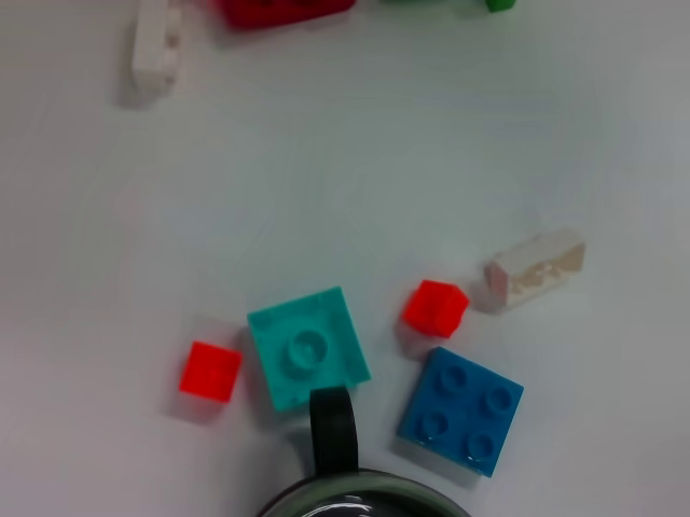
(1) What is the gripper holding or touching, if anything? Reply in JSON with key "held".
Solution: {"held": null}
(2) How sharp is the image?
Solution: Somewhat soft and blurry
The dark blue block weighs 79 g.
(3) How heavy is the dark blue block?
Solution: 79 g
(4) What's the z-distance of the blue block located at <460, 409> from the camera in centimetres? Reply in plain English.
Solution: Looks like 20.8 centimeters.
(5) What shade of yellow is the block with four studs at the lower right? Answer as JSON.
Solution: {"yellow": false, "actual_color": "blue"}
